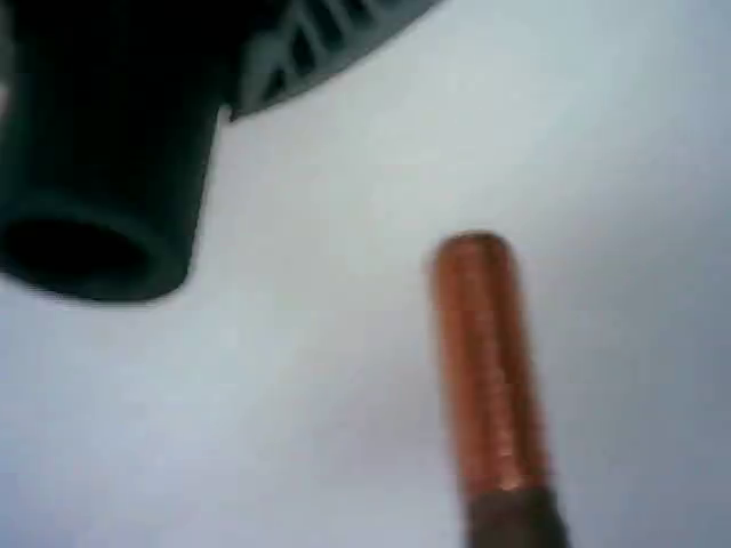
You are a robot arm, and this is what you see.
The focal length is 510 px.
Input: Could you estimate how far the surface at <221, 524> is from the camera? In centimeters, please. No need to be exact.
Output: The surface at <221, 524> lies at roughly 19 cm from the camera.
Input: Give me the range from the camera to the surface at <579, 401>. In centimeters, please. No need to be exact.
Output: The depth of the surface at <579, 401> is 20 cm.
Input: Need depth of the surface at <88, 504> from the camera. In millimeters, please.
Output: The camera sees the surface at <88, 504> at a depth of 198 mm.
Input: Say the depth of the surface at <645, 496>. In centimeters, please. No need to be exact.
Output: The camera sees the surface at <645, 496> at a depth of 17 cm.
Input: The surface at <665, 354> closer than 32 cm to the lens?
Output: yes
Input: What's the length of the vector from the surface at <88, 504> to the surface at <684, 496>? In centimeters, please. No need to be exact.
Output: The actual distance between the surface at <88, 504> and the surface at <684, 496> is close to 22 cm.
